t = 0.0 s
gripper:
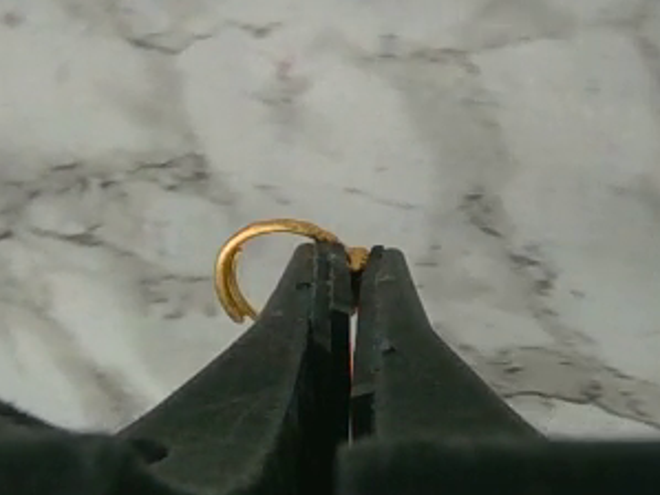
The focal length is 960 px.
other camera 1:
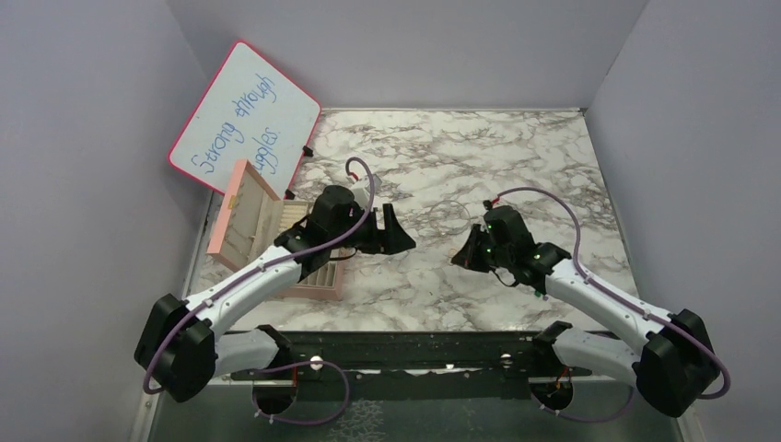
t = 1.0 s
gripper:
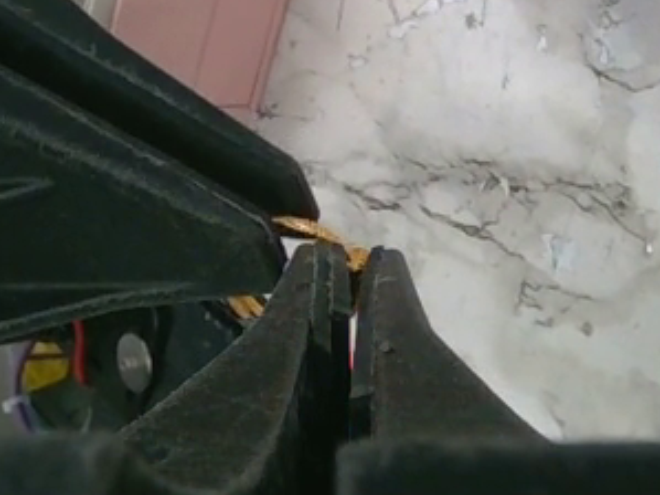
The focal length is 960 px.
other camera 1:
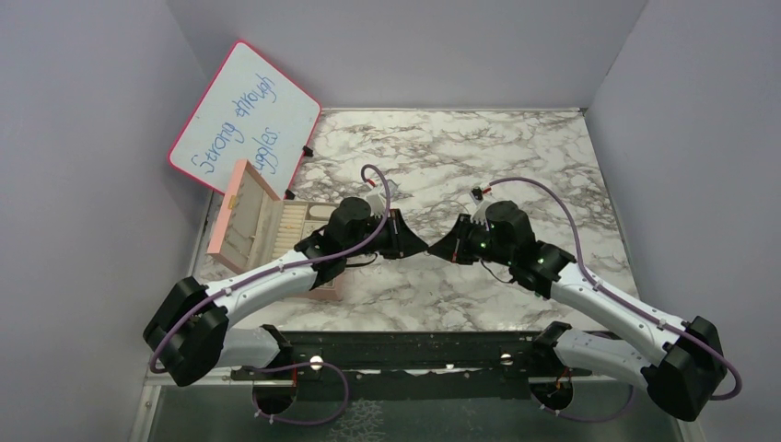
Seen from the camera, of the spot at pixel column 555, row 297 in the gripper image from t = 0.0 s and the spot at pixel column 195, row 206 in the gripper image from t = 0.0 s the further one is the spot at pixel column 195, row 206 in the gripper image from t = 0.0 s.
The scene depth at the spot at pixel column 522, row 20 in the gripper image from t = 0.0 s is twenty centimetres.
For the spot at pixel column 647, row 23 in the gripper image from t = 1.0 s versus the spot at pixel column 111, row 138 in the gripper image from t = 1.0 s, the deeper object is the spot at pixel column 647, row 23 in the gripper image from t = 1.0 s.
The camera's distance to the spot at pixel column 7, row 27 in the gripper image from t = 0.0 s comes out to thirty centimetres.
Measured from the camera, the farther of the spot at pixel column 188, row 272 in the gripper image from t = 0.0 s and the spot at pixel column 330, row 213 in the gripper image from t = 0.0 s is the spot at pixel column 188, row 272 in the gripper image from t = 0.0 s.
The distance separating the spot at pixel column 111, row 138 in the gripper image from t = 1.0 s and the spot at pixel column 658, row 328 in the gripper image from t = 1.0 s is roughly twenty centimetres.
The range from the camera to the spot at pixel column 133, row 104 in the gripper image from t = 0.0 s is twenty-eight centimetres.
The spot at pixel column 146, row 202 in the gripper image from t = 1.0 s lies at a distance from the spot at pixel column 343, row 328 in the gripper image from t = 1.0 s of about five centimetres.
